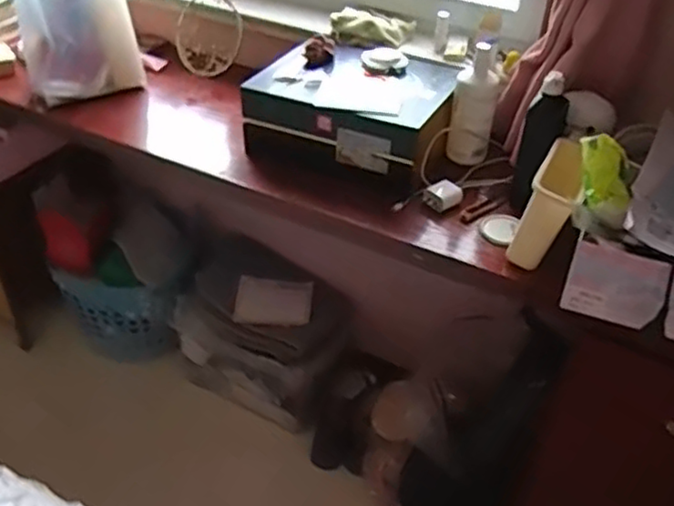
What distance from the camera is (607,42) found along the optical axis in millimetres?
997

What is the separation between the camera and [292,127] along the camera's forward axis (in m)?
1.124

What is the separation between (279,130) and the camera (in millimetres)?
1142

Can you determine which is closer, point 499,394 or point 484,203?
point 484,203

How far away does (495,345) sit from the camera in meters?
1.350

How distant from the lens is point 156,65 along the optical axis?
1.406m

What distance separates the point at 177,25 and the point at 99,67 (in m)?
0.231

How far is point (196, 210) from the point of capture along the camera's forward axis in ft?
5.661

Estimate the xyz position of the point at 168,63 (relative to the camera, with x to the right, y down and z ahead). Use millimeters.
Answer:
(-351, -397, 1452)

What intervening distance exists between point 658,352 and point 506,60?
54.1 centimetres

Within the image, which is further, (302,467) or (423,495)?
(302,467)

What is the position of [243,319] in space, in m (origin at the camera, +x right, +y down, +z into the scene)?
(-0.215, 0.154, 1.602)

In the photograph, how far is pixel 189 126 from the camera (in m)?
1.601

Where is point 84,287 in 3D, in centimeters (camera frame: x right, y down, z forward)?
(-59.8, 8.1, 164.2)

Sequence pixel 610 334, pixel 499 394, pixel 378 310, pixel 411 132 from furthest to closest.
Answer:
pixel 378 310 > pixel 499 394 > pixel 610 334 > pixel 411 132

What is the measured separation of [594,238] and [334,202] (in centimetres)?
43.9

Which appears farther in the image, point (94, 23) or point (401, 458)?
point (401, 458)

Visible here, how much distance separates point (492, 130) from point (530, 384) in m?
0.496

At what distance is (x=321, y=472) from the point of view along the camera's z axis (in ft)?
5.327

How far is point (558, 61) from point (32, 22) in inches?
35.88

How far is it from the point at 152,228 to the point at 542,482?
108.6cm

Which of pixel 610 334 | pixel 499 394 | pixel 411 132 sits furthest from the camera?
pixel 499 394

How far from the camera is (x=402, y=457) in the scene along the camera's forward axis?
54.59 inches
